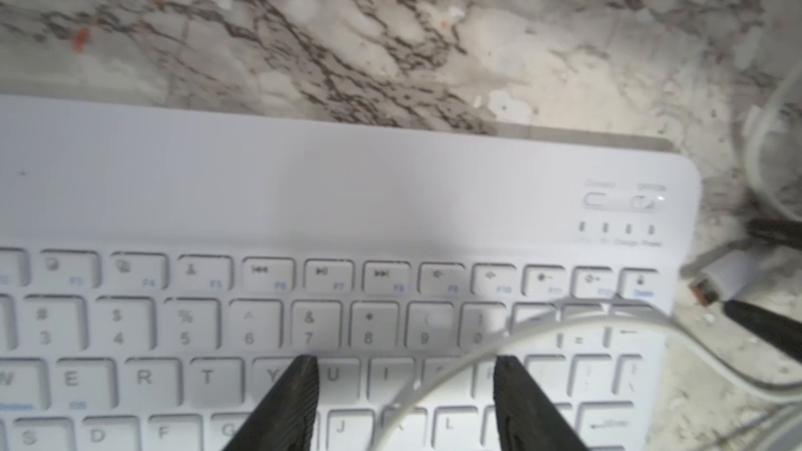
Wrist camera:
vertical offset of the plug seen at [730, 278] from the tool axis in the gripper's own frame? Estimate: 0.2 inches up.
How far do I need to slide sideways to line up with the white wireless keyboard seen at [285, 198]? That's 1.3 inches to the left.
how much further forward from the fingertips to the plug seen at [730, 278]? I'd say 1.2 inches.
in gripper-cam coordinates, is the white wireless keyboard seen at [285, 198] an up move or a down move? The gripper should go up.
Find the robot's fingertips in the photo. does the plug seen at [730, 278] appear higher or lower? The plug seen at [730, 278] is higher in the photo.
